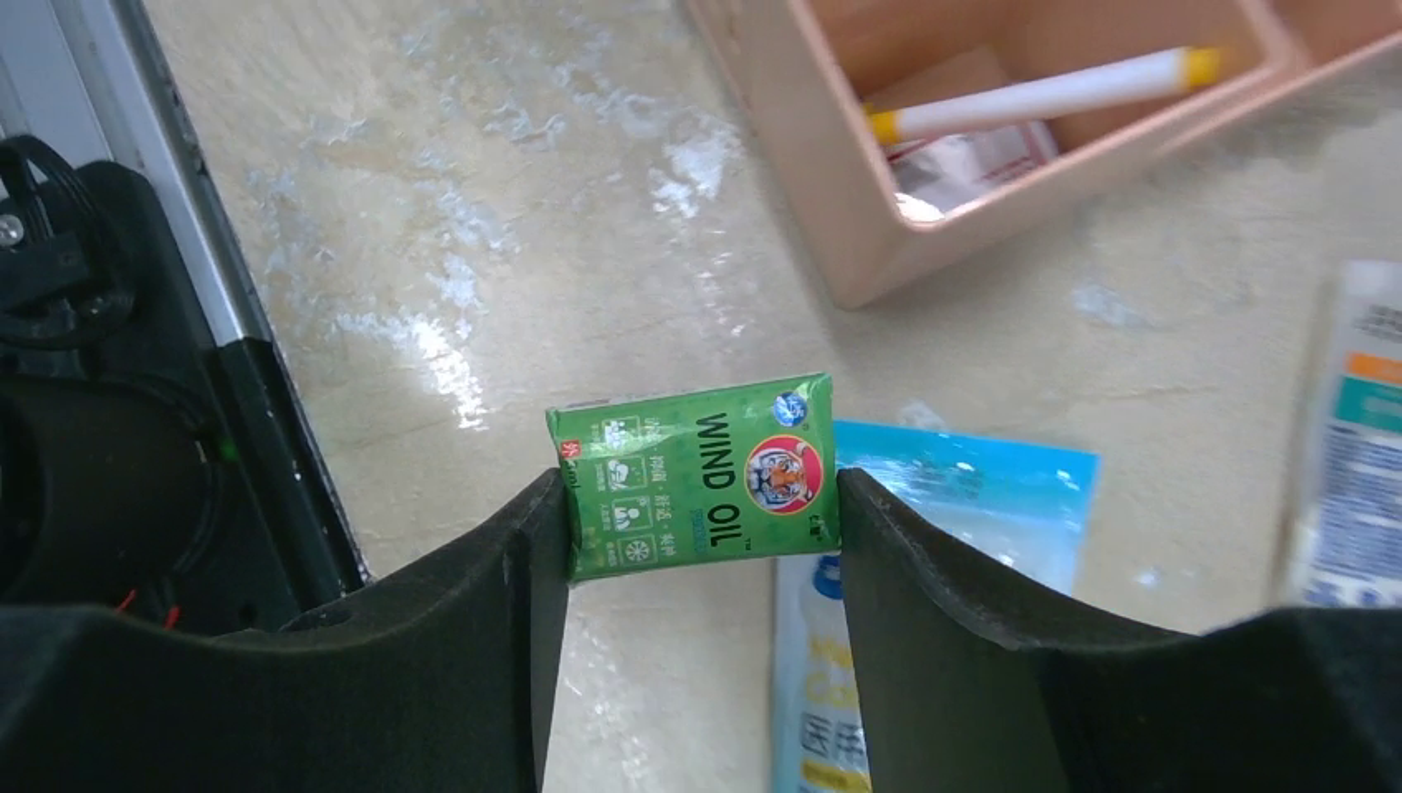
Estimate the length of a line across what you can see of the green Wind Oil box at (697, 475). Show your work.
Real span ≈ 3.2 cm
Opposite edges: (687, 393), (708, 562)
Span in the image = √((708 − 687)² + (562 − 393)²) = 170 px
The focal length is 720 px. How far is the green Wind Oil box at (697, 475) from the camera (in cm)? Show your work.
Depth = focal length × real span / span in the image = 720 × 3.2 / 170 = 13.6 cm
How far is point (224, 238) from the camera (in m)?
0.235
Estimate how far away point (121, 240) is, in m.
0.225
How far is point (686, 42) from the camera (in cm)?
23.4
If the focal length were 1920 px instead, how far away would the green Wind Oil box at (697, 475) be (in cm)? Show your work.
Depth = focal length × real span / span in the image = 1920 × 3.2 / 170 = 36.1 cm
